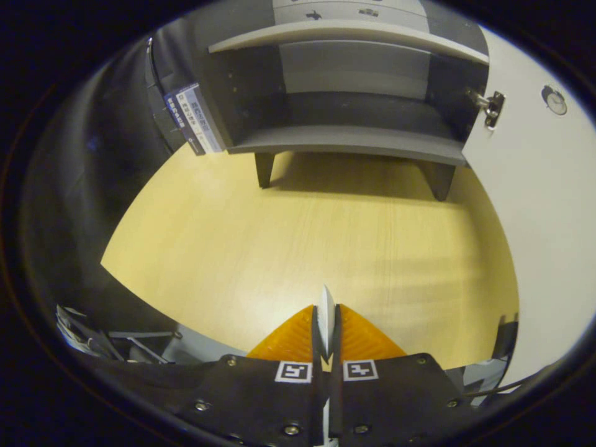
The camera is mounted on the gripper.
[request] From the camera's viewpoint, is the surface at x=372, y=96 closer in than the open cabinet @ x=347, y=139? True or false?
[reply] False.
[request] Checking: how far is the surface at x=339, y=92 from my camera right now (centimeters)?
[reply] 37.9 cm.
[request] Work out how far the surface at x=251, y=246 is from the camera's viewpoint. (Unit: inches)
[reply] 12.5 in.
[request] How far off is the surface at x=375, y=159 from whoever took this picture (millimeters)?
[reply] 397 mm.
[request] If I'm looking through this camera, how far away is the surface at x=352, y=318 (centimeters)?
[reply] 11.6 cm.
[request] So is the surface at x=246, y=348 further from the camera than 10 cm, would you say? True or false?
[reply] True.
